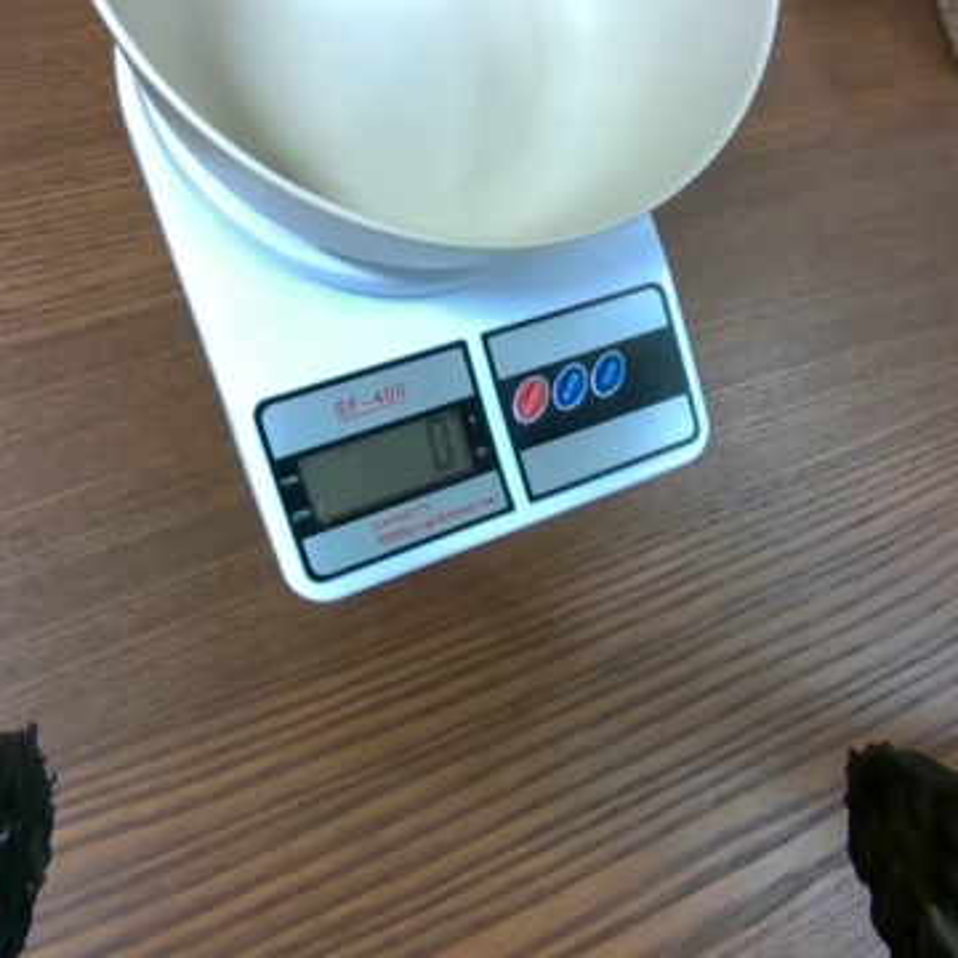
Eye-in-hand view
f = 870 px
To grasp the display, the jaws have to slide left.
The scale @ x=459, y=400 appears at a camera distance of 265 mm.
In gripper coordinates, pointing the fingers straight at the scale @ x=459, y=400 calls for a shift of 4 mm to the left and 22 mm down.
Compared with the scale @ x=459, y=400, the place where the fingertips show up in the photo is lower.
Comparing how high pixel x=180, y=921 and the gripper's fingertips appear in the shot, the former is lower.
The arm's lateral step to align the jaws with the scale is 4 mm to the left.
